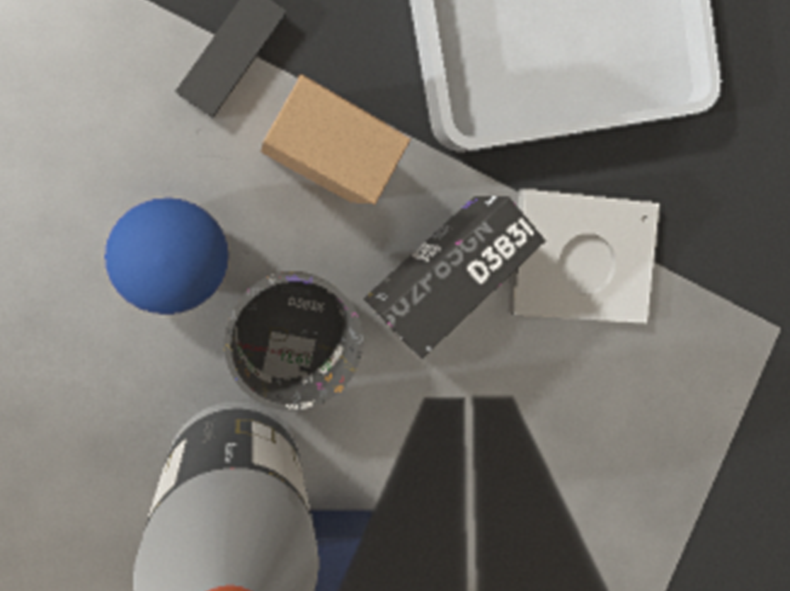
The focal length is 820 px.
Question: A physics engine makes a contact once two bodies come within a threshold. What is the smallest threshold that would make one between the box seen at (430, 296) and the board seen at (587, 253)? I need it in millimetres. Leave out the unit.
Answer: 5

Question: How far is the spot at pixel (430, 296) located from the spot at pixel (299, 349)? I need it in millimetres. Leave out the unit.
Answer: 92

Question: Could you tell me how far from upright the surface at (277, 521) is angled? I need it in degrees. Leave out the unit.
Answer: 30

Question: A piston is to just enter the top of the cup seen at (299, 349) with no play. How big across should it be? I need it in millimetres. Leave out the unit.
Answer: 60

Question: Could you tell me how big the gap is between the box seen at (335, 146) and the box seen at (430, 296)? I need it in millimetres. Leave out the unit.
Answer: 44

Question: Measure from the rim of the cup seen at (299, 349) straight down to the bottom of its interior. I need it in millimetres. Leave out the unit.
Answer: 47

